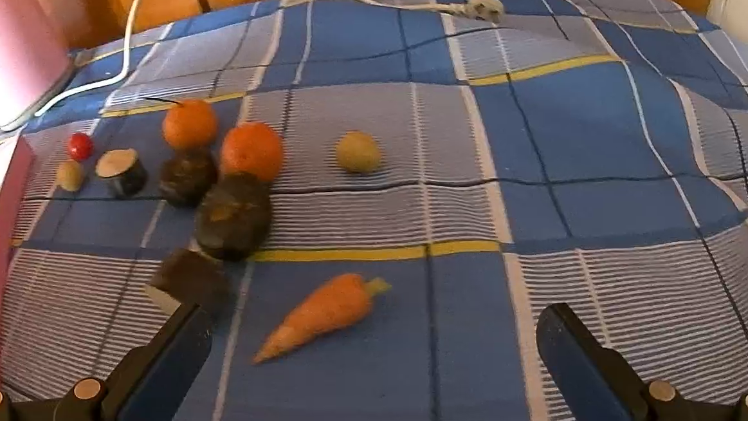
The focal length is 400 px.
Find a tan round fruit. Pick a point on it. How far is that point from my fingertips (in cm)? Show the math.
Where the fingertips would meet: pixel (377, 296), depth: about 12.9 cm
Tan round fruit: pixel (358, 154), depth: about 22.5 cm
Ahead = object depth - fingertip depth = 22.5 - 12.9 = 9.6 cm
Right of the fingertips: about -1.0 cm
Down from the fingertips: about -5.5 cm
Total distance = sqrt(ahead^2 + right^2 + down^2) = sqrt(9.6^2 + (-1.0)^2 + (-5.5)^2) = 11.1 cm
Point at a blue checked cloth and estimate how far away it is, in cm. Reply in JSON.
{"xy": [598, 152], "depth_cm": 22.9}
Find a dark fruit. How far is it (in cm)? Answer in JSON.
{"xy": [233, 215], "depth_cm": 18.9}
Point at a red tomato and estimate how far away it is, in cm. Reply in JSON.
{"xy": [80, 146], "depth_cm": 26.6}
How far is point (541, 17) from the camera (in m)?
0.363
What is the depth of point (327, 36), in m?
0.351
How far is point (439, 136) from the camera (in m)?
0.250
